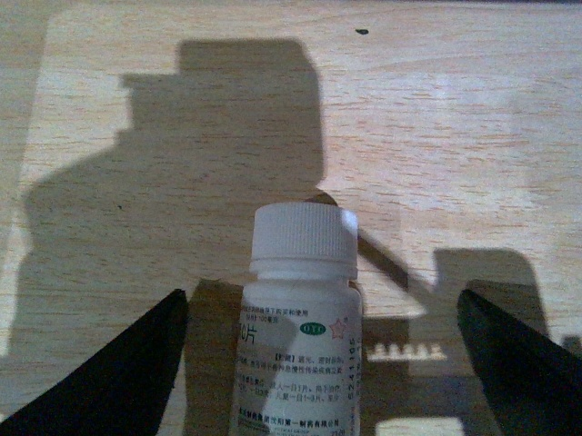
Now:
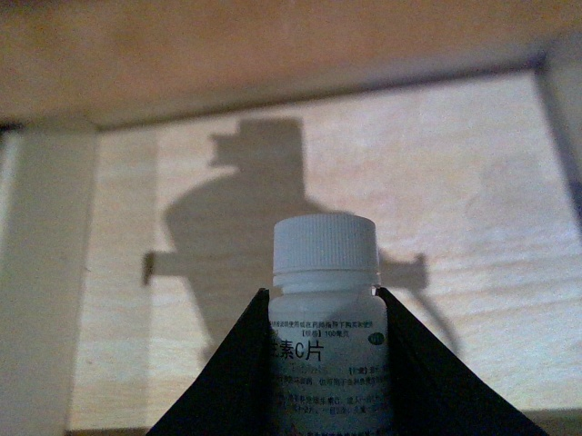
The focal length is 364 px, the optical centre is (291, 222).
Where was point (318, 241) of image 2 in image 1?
moved
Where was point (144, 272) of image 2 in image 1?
out of view
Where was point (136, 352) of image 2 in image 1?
out of view
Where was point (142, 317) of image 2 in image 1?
out of view
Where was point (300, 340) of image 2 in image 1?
moved
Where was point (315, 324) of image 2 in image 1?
moved
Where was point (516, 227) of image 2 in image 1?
out of view
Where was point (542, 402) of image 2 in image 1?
out of view
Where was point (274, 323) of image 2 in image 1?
on the gripper
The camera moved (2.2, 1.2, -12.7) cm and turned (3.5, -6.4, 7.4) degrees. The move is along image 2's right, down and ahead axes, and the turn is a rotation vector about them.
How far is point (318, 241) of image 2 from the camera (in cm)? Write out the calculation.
Match in image 1: it moved, so can't triangulate
Depth ~ 8.3 cm
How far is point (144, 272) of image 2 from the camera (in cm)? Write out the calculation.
Match in image 1: out of view, so can't triangulate
Depth ~ 23.5 cm
